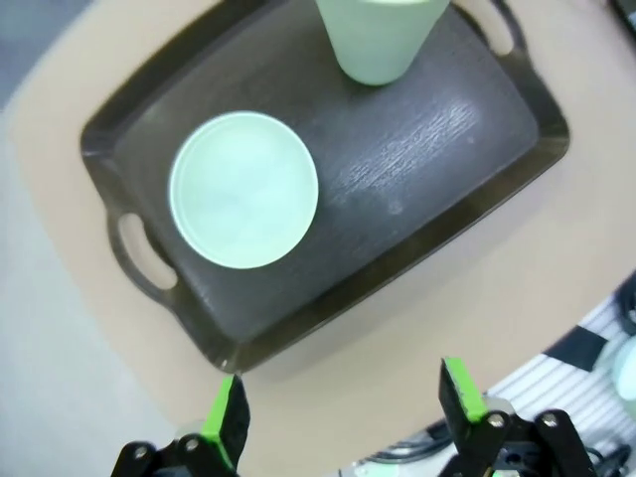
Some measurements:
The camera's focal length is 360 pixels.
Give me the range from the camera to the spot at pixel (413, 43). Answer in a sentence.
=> The estimated depth of the spot at pixel (413, 43) from the camera is 193mm.
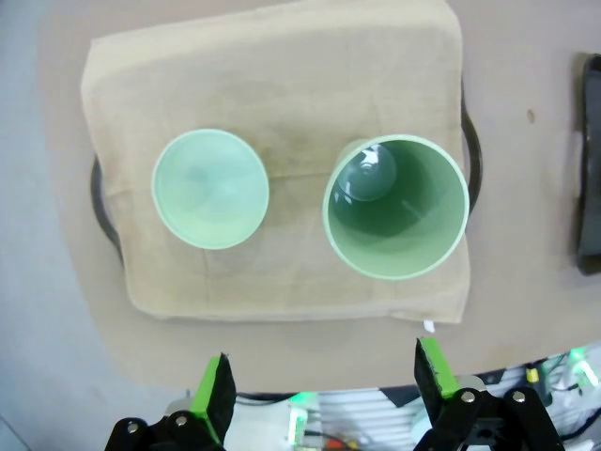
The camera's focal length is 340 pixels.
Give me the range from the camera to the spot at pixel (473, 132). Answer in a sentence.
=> The estimated depth of the spot at pixel (473, 132) from the camera is 293mm.
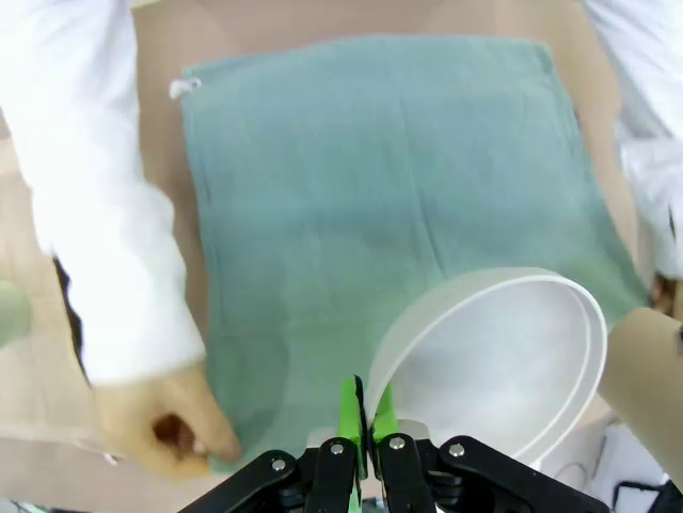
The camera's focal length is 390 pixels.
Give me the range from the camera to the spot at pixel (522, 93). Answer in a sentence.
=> The estimated depth of the spot at pixel (522, 93) from the camera is 367mm.
